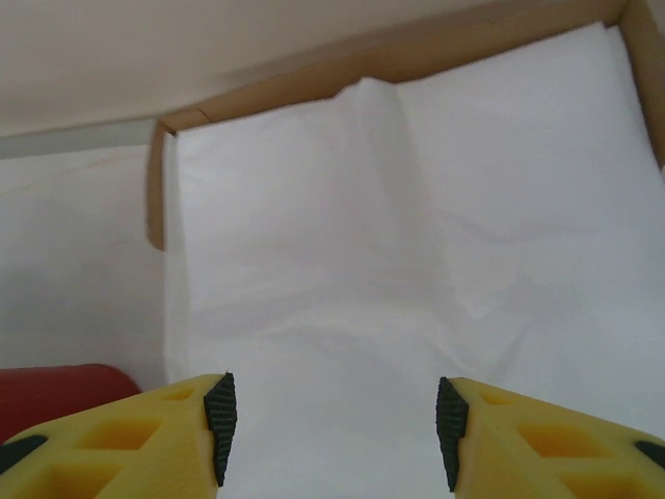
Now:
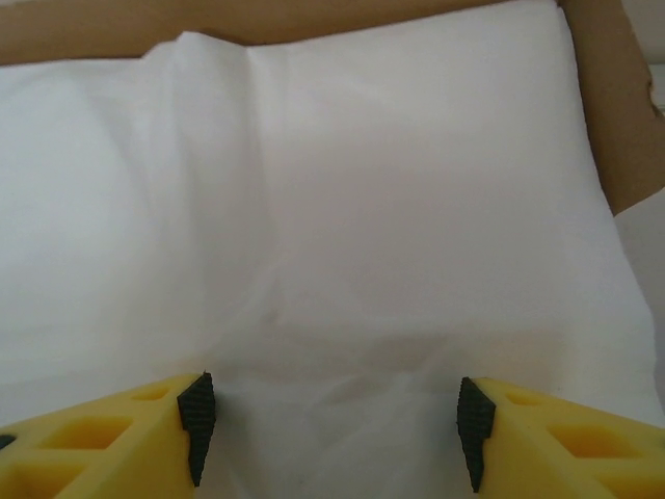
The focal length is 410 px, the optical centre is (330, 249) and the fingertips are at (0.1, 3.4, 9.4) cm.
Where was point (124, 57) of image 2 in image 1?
[323, 98]
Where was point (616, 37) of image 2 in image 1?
[653, 51]
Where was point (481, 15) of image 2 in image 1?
[553, 43]
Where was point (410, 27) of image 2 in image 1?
[505, 57]
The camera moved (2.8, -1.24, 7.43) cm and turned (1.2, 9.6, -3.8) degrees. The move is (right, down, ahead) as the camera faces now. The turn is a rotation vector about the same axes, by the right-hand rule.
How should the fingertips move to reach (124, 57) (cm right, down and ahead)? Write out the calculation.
Match in image 1: (323, 98)
Lens distortion: small
Corrected for the turn = (323, 98) rotated by (-1.2, -9.6, 3.8) degrees = (264, 103)
Disparity in x = 264 − 124 = 140 px
Pixels from centre = 264 − 330 = -66 px
Depth = (focal length × move right − pixels from centre × move ahead) / disparity = (410 × 2.8 − (-66) × 7.43) / 140 = (1148 − (-490.38)) / 140 = 1638.38 / 140 = 11.7 cm
Right of the camera = (x − centre x) × depth / focal length = (124 − 330) × 11.7 / 410 = -5.9 cm
Down from the camera = (y − centre y) × depth / focal length = (57 − 249) × 11.7 / 410 = -5.5 cm
From the fingertips = (right, down, depth) − fingertips = (-5.9, -5.5, 11.7) − (0.1, 3.4, 9.4) = (-6.0, -8.9, 2.3) cm
If I closed now, would that point be between the fingertips? no
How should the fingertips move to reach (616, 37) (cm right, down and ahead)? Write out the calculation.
Match in image 1: (653, 51)
Lens distortion: small
Corrected for the turn = (653, 51) rotated by (-1.2, -9.6, 3.8) degrees = (562, 99)
Disparity in y = 99 − 37 = 62 px
Pixels from centre = 99 − 249 = -150 px
Depth = (focal length × move down − pixels from centre × move ahead) / disparity = (410 × (-1.24) − (-150) × 7.43) / 62 = (-508.4 − (-1114.5)) / 62 = 606.1 / 62 = 9.8 cm
Right of the camera ≈ 7.0 cm
Down from the camera ≈ -5.1 cm
From the fingertips = (right, down, depth) − fingertips = (7.0, -5.1, 9.8) − (0.1, 3.4, 9.4) = (6.9, -8.5, 0.4) cm
If I closed now, would that point be between the fingertips? no
